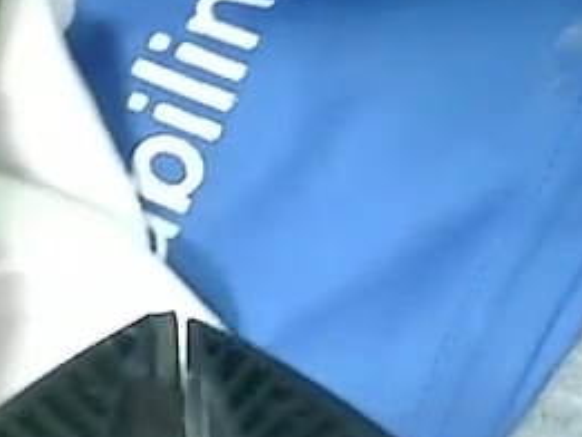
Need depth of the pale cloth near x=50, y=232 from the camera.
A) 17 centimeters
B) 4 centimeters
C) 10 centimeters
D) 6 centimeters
A
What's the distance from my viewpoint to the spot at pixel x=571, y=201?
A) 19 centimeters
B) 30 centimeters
A
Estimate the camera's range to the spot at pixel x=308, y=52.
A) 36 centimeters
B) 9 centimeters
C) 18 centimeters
C
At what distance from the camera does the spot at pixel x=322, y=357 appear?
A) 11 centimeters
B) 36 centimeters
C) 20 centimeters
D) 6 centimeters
C
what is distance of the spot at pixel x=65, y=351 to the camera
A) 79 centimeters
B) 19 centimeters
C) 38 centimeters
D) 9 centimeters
B
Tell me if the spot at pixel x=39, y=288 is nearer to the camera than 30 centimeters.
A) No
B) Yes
B
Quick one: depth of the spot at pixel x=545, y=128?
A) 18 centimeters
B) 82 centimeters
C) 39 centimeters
A
